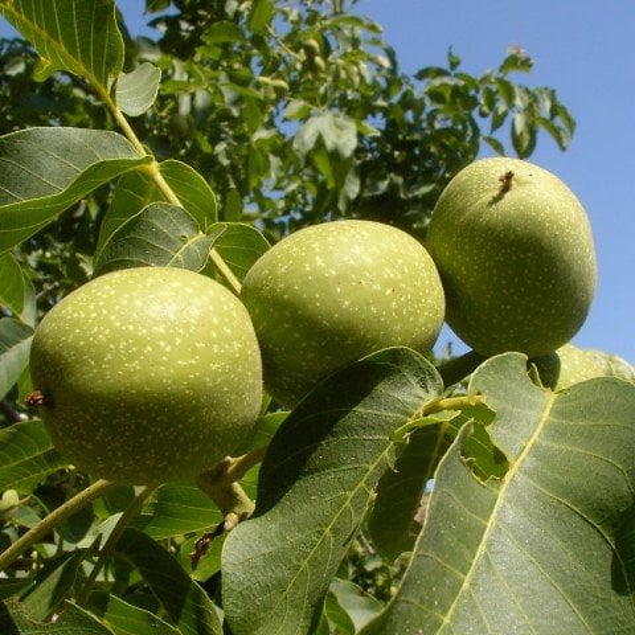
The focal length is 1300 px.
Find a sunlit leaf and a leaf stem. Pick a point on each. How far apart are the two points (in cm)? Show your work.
Sunlit leaf: pixel (156, 241), depth ≈ 30.6 cm
Leaf stem: pixel (166, 185), depth ≈ 33.2 cm
Gap in the image plane ≈ 1.6 cm
Depth gap = 33.2 - 30.6 = 2.6 cm
Straight-line distance = √(gap in the image plane² + depth gap²) = √(1.6² + 2.6²) = 3.1 cm
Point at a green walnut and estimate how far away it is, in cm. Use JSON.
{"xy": [147, 376], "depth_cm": 25.9}
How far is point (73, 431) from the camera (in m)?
0.267
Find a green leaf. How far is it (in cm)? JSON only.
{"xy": [405, 491], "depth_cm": 29.4}
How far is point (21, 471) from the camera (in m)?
0.348
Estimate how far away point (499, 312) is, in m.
0.303
